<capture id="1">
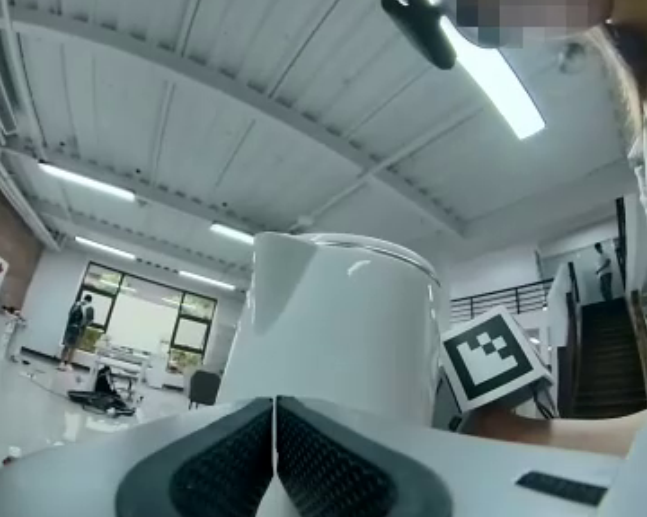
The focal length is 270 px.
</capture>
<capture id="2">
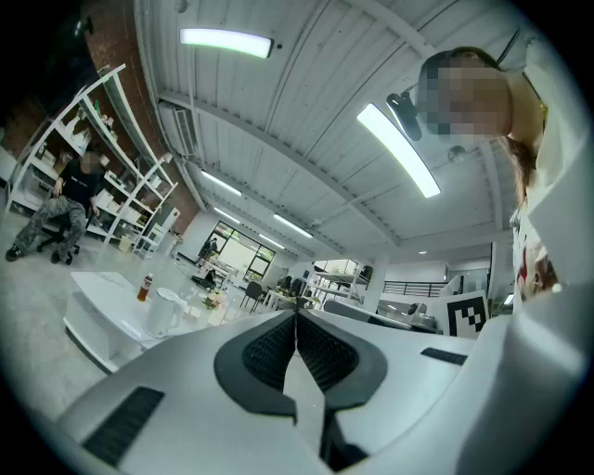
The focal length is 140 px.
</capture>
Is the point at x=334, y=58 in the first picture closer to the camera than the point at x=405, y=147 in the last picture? no
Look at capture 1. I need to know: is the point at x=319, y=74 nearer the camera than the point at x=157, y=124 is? yes
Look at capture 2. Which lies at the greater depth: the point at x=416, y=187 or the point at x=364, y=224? point at x=364, y=224
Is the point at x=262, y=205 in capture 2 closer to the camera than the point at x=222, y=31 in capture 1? no
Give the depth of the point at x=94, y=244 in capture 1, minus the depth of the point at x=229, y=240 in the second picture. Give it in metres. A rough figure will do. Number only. -1.4
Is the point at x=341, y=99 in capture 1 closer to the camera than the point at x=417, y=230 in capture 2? yes
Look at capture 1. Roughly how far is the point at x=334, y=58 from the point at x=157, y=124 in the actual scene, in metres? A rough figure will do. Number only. 1.7
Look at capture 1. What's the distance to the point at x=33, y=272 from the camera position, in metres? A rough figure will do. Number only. 3.6
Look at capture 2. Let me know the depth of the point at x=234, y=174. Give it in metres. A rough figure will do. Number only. 3.3
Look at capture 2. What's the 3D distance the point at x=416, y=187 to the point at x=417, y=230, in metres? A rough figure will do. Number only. 1.1
